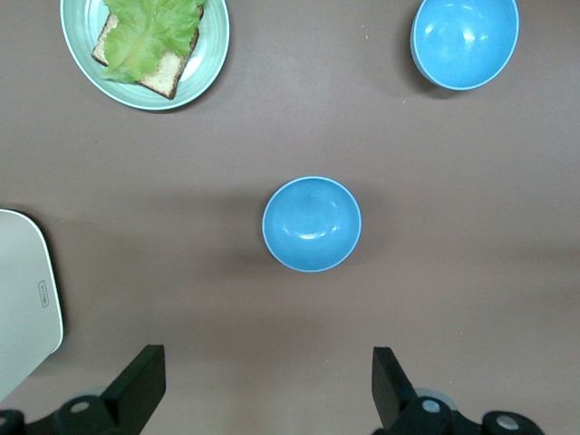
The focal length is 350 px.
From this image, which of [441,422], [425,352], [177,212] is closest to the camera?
[441,422]

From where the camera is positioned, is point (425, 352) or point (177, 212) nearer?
point (177, 212)

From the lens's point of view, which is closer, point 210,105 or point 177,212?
point 210,105

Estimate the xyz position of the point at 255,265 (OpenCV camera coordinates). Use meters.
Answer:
(-0.058, 0.068, 0.539)

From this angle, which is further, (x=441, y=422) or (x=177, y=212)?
(x=177, y=212)

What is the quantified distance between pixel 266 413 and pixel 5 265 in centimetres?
45.7

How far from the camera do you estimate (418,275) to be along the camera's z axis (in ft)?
1.84

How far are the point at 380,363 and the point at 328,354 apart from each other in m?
0.49

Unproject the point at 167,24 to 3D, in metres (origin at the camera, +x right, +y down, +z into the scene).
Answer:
(-0.150, -0.236, 0.417)

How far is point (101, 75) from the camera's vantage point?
1.430 ft

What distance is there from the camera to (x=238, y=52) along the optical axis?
45.8cm

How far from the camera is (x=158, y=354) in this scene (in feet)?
0.47

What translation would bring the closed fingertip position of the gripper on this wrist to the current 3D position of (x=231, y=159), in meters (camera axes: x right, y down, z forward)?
(-0.076, -0.149, 0.330)

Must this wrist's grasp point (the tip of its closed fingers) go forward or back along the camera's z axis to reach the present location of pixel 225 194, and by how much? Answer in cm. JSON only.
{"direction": "forward", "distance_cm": 34.2}

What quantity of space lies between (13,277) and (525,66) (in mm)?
731

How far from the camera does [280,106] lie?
1.574 feet

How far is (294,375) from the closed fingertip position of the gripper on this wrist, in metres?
0.48

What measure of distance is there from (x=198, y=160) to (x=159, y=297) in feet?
0.73

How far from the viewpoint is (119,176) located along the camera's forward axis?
489 millimetres

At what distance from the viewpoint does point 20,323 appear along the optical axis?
1.417 ft

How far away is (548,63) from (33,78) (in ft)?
2.29

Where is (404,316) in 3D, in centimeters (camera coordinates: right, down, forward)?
(18.5, 15.8, 58.0)

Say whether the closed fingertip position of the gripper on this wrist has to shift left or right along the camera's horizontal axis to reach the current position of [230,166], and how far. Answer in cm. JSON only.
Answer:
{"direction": "left", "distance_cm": 7.8}

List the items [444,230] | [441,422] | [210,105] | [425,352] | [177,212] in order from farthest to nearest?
1. [425,352]
2. [444,230]
3. [177,212]
4. [210,105]
5. [441,422]

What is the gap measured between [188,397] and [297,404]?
0.19m

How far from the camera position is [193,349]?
56.9 cm

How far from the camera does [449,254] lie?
55.6cm
